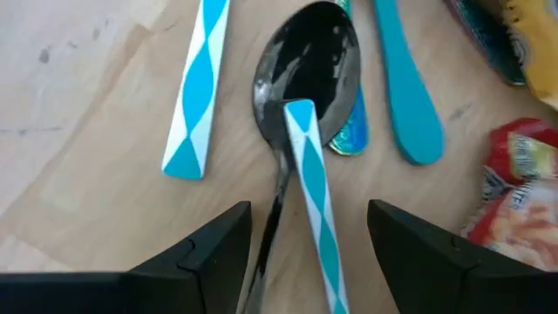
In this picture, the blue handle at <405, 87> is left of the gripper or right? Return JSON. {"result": "right"}
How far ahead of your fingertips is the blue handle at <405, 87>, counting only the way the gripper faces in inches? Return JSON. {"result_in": 0.9}
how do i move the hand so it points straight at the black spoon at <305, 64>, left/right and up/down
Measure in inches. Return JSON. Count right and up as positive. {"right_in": 0.0, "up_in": 2.1}
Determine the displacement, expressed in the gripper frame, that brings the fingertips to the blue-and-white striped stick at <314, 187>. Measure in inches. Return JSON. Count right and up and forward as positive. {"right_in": 0.1, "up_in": 0.4, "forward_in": -0.2}
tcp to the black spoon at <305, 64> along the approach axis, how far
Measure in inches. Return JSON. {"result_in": 0.6}
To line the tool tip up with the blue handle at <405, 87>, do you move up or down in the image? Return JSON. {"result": "up"}
